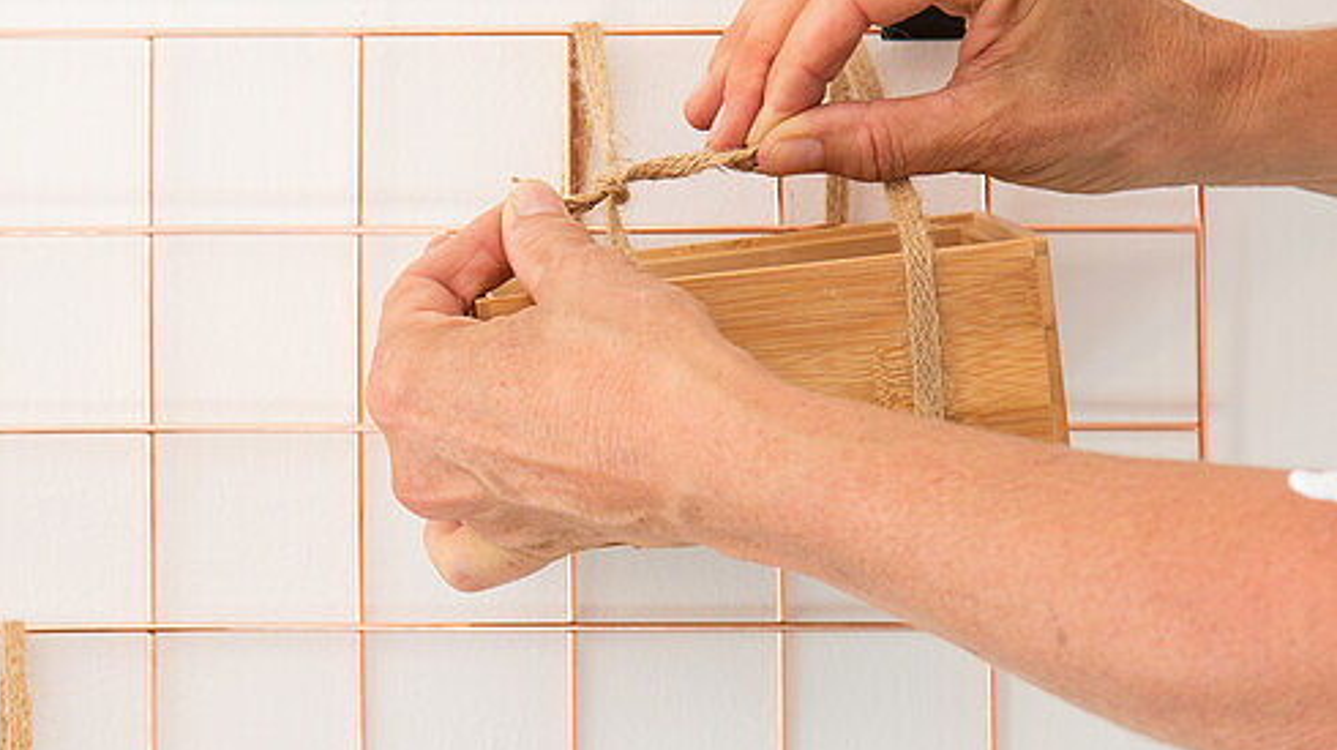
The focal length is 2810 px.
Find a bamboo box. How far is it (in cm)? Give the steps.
Position in the image: (863, 312)
Opposite edges: (492, 295), (1054, 342)
Apparent size = √((1054 − 492)² + (342 − 295)²) = 564 px
Physical size ≈ 13.1 cm
Distance = focal length × physical size ÷ apparent size = 2810 × 13.1 ÷ 564 = 65.3 cm
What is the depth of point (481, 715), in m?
0.754
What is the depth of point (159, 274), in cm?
75.0
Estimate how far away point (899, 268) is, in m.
0.648
